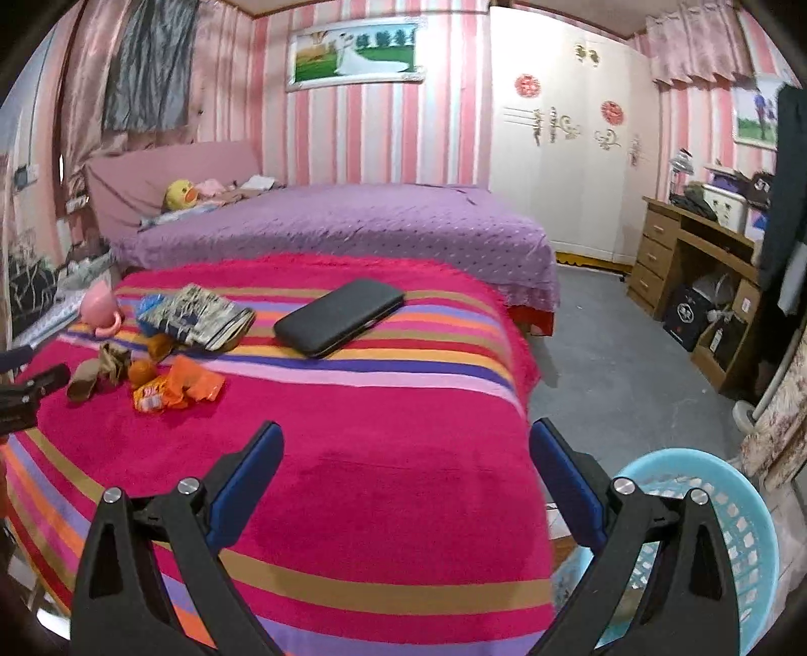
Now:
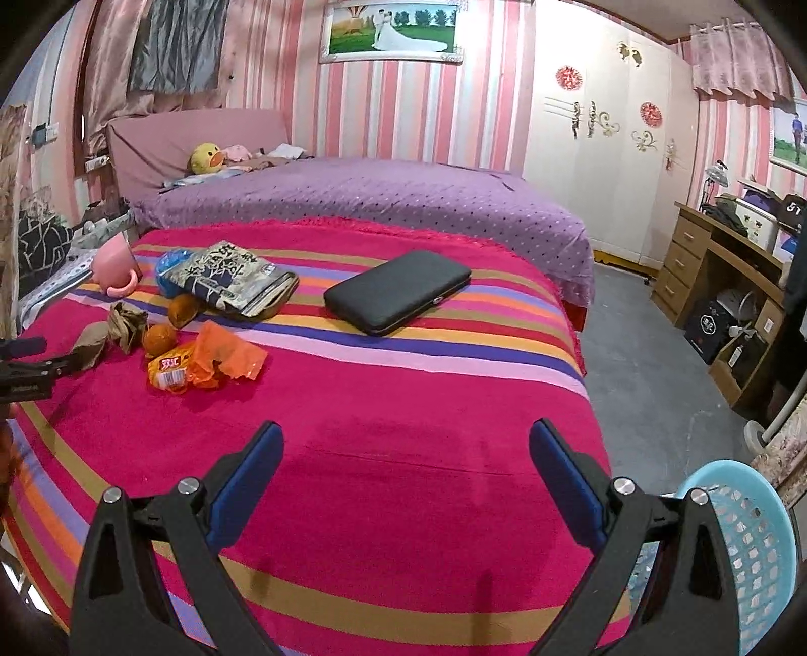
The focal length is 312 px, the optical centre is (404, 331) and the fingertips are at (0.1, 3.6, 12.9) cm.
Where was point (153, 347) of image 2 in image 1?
[136, 379]
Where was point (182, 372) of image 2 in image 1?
[159, 397]
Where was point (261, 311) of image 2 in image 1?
[222, 344]
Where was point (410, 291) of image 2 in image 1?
[345, 318]
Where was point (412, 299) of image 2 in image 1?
[347, 324]
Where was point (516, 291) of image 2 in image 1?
[449, 307]
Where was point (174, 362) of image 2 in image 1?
[154, 390]
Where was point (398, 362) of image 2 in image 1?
[330, 379]
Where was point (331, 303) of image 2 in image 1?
[279, 333]
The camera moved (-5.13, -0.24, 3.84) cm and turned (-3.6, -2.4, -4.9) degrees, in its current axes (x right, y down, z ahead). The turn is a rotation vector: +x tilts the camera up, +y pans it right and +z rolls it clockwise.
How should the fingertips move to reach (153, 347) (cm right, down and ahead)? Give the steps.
In image 1: (136, 379)
Lens distortion: too large to triangulate
Depth ≈ 20.0 cm
Right of the camera ≈ -21.3 cm
Down from the camera ≈ 1.4 cm
Offset = (right, down, depth) - fingertips = (-21.3, 1.4, 20.0) - (0.1, 3.6, 12.9) = (-21.4, -2.2, 7.1) cm
Between the fingers? no
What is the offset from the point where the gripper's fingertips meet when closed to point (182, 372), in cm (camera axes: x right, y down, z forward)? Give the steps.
In image 1: (159, 397)
Lens distortion: too large to triangulate
Depth ≈ 18.5 cm
Right of the camera ≈ -16.4 cm
Down from the camera ≈ 3.0 cm
Offset = (right, down, depth) - fingertips = (-16.4, 3.0, 18.5) - (0.1, 3.6, 12.9) = (-16.5, -0.6, 5.6) cm
Between the fingers? no
